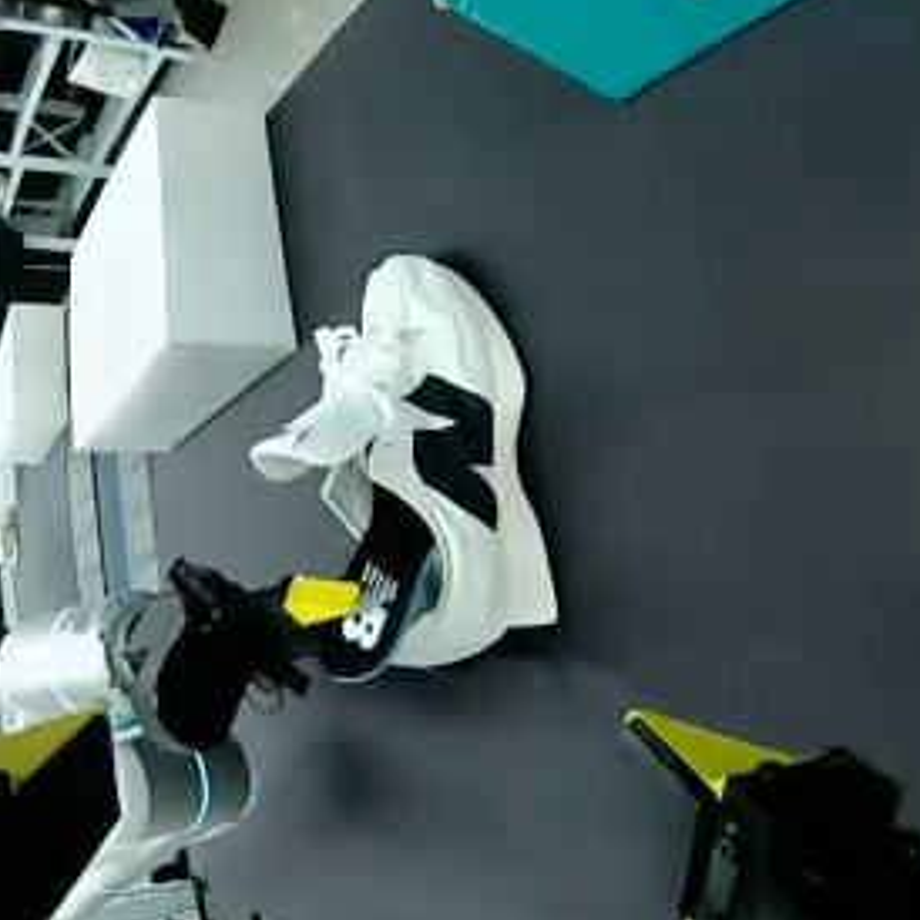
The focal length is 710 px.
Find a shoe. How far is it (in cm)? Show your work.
Location: (411, 431)
Opposite edges: (358, 330), (471, 657)
Apparent size = √((471 − 358)² + (657 − 330)²) = 346 px
True size ≈ 22.7 cm
Distance = focal length × true size ÷ apparent size = 710 × 22.7 ÷ 346 = 46.6 cm
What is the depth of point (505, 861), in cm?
47.3
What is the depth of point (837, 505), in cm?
29.5
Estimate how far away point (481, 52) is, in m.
0.48
